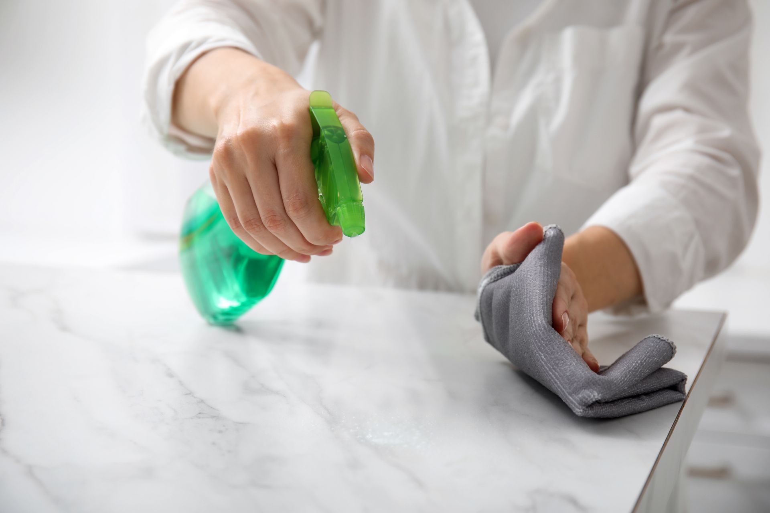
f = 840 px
For this image, determine the depth of the green spray bottle at 240,264. Roughly is fine. Write numbers in words.
Answer:
sixty-six centimetres
For this image, determine the depth of the folded cloth at 554,357. Roughly is fine. Write numbers in words.
Answer:
fifty-four centimetres
For a 20 centimetres opening, is the green spray bottle at 240,264 narrow enough? Yes or no?
Answer:
yes
Set the gripper width for the folded cloth at 554,357: how wide is it? Roughly is fine. Write numbers in words.
Answer:
ten centimetres
